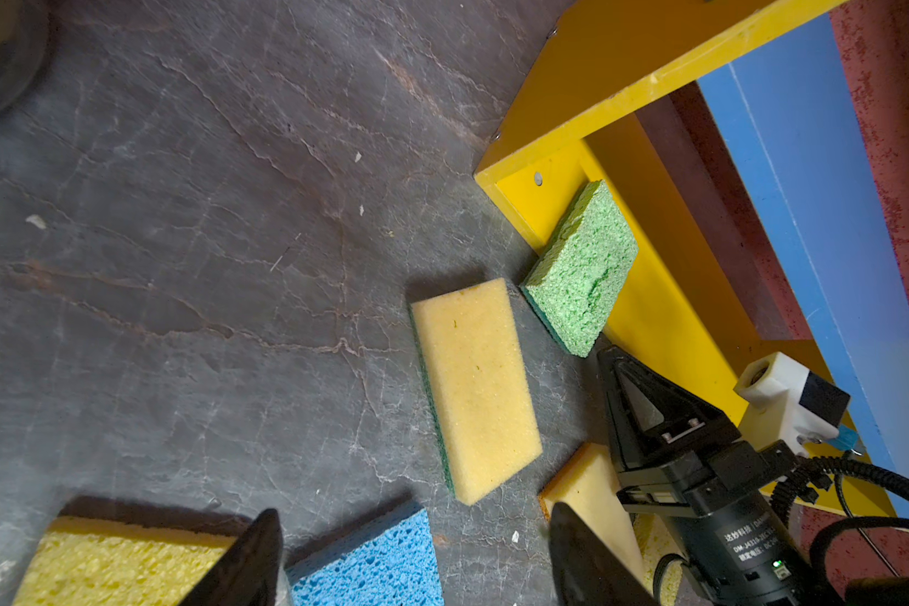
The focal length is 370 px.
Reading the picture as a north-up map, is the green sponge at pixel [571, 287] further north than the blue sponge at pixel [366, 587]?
yes
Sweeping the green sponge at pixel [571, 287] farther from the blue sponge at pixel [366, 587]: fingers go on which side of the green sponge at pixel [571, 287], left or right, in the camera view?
left
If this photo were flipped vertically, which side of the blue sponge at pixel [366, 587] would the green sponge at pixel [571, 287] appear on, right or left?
right
